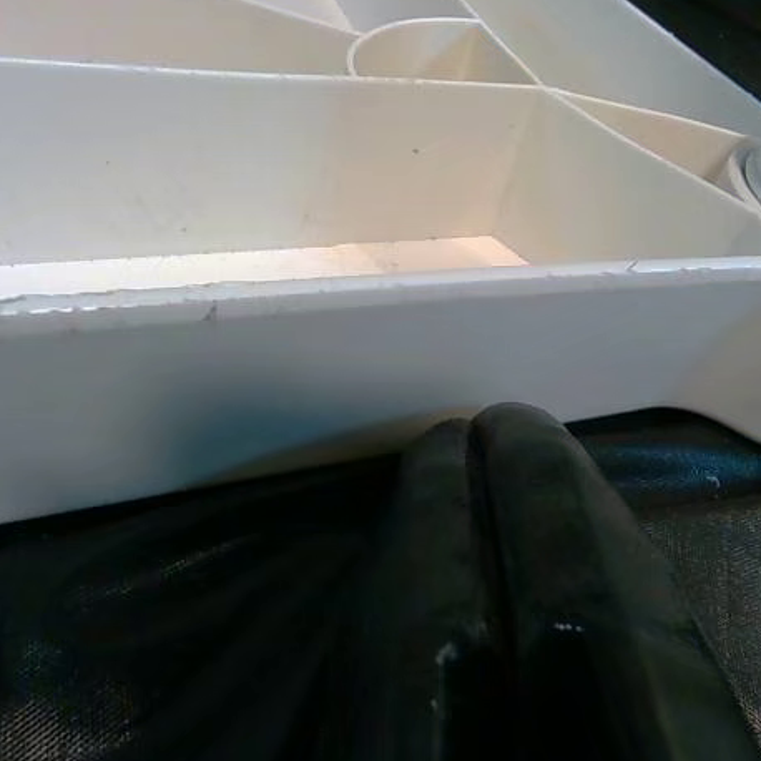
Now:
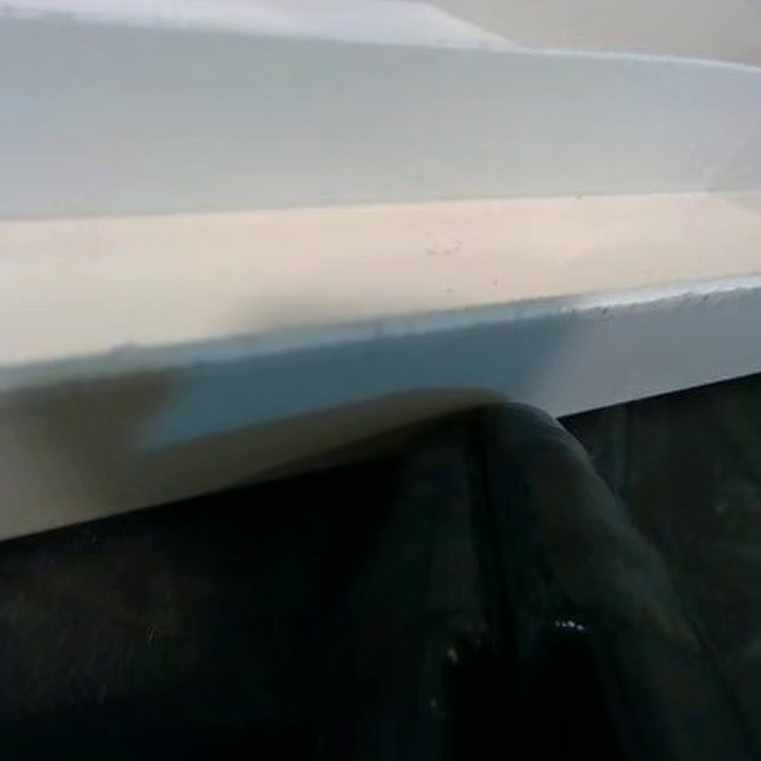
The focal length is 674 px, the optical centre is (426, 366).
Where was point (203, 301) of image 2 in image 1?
out of view
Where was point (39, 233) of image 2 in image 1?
out of view
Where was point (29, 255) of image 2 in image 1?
out of view
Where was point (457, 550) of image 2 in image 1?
on the gripper
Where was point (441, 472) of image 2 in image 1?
on the gripper
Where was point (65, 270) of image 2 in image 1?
out of view
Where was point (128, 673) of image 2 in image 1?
out of view
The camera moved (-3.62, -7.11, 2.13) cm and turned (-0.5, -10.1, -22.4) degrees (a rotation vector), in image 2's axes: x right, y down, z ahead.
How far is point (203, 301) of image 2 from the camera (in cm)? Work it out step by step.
Same point in image 1: out of view, so can't triangulate
Depth ≈ 11.4 cm
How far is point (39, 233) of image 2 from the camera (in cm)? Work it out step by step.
Same point in image 1: out of view, so can't triangulate
Depth ≈ 11.3 cm
